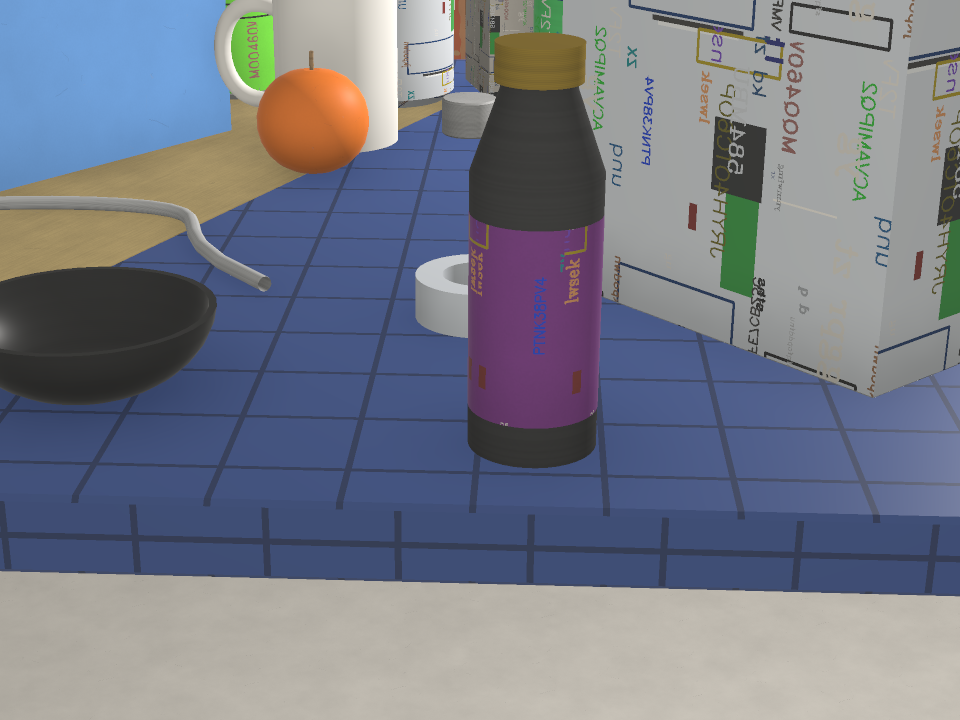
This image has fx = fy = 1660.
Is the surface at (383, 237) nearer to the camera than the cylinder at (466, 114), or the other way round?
The surface at (383, 237) is nearer.
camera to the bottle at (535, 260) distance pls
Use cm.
About 54.5 centimeters from the camera.
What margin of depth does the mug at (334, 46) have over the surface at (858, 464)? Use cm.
Close to 36.6 centimeters.
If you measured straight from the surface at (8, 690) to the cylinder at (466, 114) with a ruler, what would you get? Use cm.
Around 113.0 centimeters.
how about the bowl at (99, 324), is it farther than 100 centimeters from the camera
no
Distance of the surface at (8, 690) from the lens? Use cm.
It's 185.7 centimeters away.
